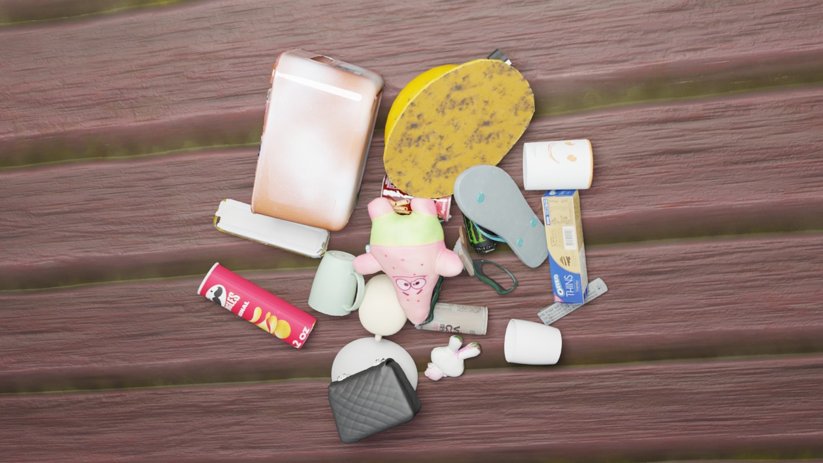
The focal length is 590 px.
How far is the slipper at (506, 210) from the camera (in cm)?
100.9
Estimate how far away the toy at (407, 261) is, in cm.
100.7
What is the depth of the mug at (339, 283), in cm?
109.1
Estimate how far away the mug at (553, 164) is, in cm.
98.8
